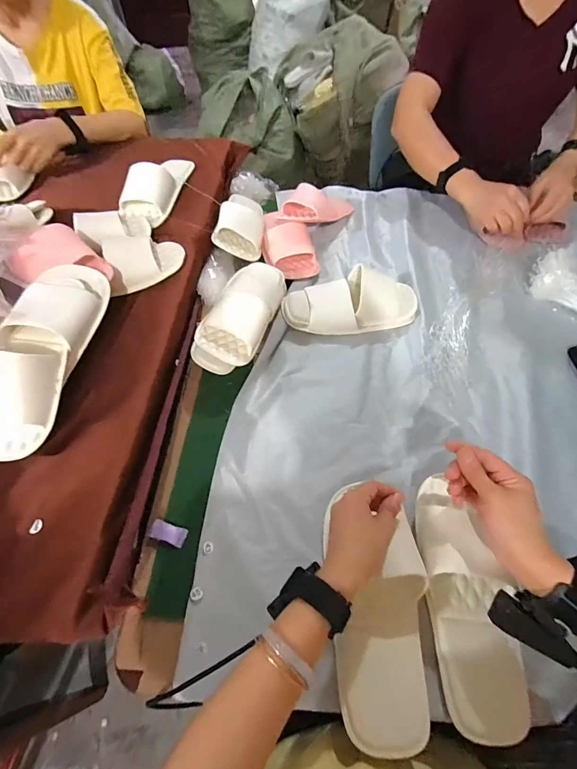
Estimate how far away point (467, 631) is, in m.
0.359
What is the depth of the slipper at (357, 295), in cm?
63.5
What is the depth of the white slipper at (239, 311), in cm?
61.0
